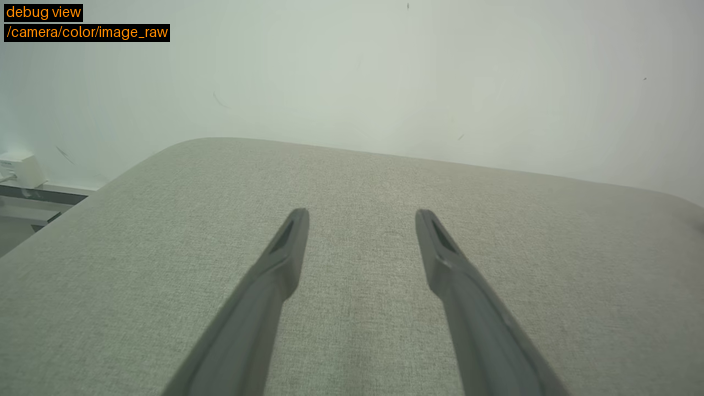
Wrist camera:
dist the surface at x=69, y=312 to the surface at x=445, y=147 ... 69.6 cm
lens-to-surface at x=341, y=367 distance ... 17.4 cm
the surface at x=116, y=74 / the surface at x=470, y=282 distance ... 82.7 cm
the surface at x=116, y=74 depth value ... 57.2 cm
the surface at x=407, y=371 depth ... 17.6 cm
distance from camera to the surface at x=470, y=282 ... 7.3 cm
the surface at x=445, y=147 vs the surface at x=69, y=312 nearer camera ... the surface at x=69, y=312
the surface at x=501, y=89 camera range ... 59.3 cm
